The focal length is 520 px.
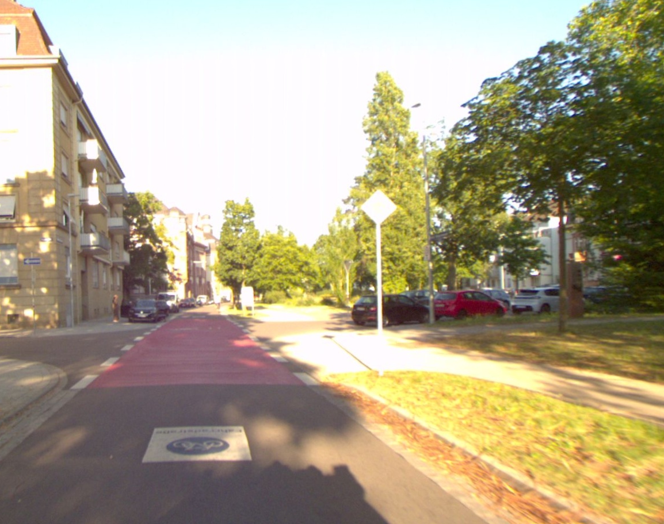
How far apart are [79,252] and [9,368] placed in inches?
818

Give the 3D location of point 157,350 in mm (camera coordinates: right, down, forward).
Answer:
(-5240, 2610, 14771)

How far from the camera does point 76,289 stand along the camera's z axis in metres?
28.4

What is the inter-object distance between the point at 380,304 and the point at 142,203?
37599mm

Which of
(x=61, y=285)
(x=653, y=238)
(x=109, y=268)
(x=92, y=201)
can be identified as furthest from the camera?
(x=109, y=268)

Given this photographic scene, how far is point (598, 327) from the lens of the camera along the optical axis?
1638 centimetres

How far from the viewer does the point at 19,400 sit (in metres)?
7.39

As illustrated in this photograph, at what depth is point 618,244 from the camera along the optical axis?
23.1m

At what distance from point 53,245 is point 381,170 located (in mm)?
30715

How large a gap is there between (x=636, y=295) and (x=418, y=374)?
52.4ft

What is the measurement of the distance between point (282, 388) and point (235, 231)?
116 feet

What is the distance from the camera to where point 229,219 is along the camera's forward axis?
1708 inches

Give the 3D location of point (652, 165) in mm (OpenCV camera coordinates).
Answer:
(7212, -2238, 15379)

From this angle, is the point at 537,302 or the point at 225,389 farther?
the point at 537,302

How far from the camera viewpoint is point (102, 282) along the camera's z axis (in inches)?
1467

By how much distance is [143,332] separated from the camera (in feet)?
71.6

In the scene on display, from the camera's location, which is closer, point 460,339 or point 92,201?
point 460,339

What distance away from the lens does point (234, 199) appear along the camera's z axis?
43.9m

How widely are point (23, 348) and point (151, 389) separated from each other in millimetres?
9568

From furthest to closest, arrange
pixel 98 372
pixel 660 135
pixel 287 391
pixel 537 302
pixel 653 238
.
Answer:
pixel 537 302, pixel 653 238, pixel 660 135, pixel 98 372, pixel 287 391

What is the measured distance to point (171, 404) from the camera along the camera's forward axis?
7.37 meters

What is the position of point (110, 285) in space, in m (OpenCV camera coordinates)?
(-18.69, 1.81, 40.85)

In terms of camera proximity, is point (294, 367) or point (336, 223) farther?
point (336, 223)
